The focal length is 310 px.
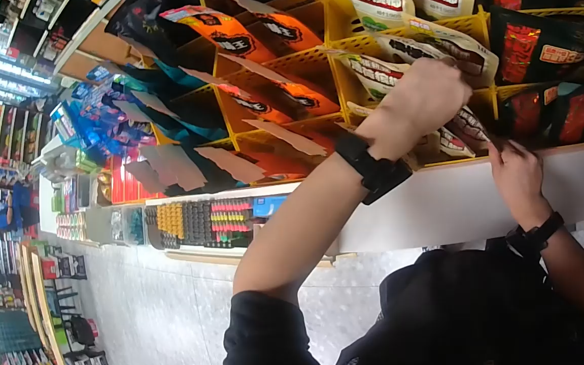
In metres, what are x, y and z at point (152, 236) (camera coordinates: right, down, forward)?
(-0.453, 0.174, 0.918)

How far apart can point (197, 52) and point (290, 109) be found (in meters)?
0.259

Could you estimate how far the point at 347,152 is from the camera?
0.991 feet

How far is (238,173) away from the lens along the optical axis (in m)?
0.506

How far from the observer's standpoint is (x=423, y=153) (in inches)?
21.56

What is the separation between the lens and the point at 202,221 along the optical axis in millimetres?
745

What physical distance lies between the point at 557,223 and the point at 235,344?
444mm

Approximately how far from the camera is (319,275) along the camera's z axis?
1.604m

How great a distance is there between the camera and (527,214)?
0.351 metres

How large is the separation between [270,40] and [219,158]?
0.267 meters

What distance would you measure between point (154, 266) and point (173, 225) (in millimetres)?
2019

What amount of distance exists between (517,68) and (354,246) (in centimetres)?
46.7

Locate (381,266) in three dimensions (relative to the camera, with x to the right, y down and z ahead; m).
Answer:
(0.424, 0.418, 1.451)

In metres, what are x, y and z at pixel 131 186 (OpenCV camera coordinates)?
(-0.551, 0.022, 0.962)

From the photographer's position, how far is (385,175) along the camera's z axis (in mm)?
318

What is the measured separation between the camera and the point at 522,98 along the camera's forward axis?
1.152ft

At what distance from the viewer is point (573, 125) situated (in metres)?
0.346
